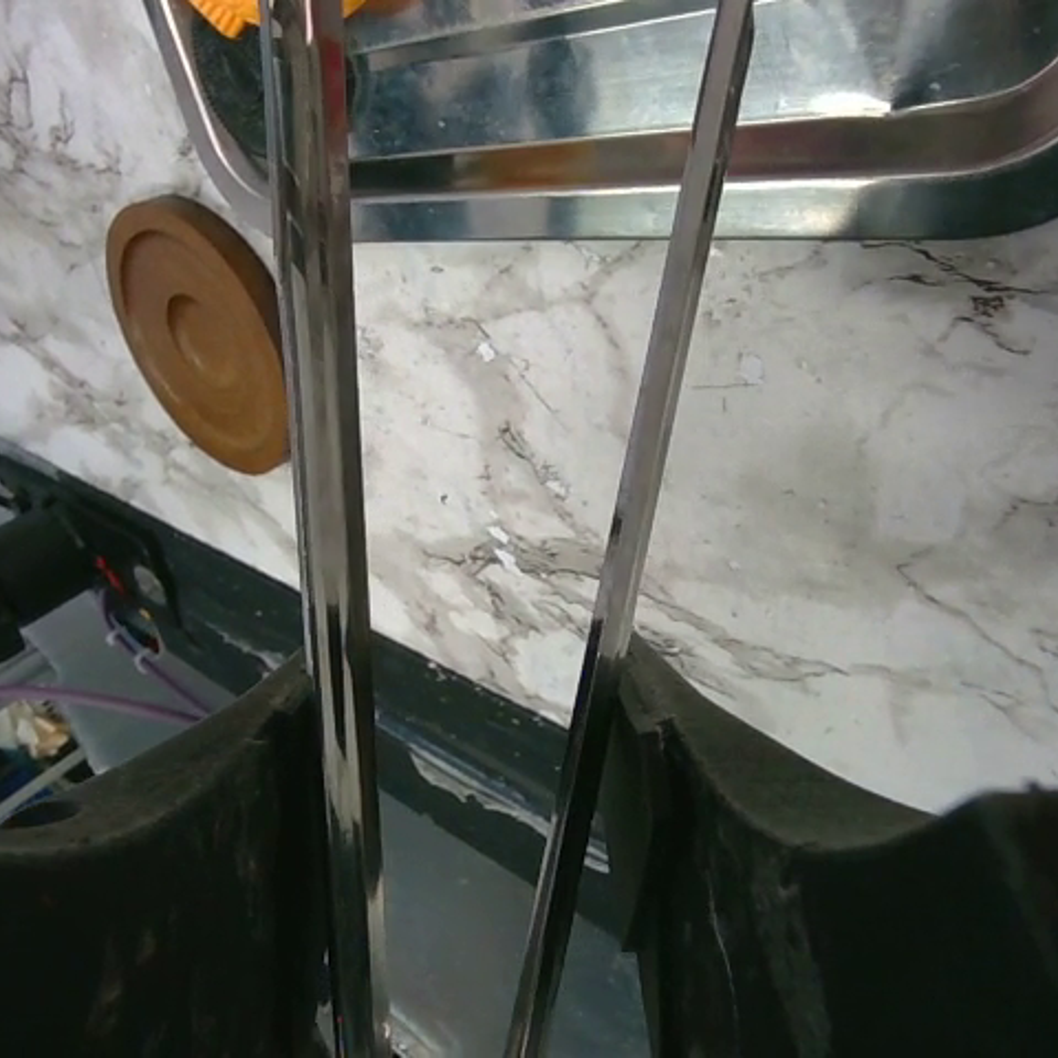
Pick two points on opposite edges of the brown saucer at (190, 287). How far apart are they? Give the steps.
Physical size ≈ 10.6 cm
Opposite edges: (157, 200), (261, 471)
Size in the image = sqrt((261 - 157)^2 + (471 - 200)^2) = 290 px
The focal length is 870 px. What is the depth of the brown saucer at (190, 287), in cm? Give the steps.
Depth = focal length * physical size / size in the image = 870 * 10.6 / 290 = 31.8 cm
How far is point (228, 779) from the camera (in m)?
0.081
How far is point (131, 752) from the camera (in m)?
0.831
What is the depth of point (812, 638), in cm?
23.4
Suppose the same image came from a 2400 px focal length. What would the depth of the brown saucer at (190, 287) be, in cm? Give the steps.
Depth = focal length * physical size / size in the image = 2400 * 10.6 / 290 = 87.7 cm
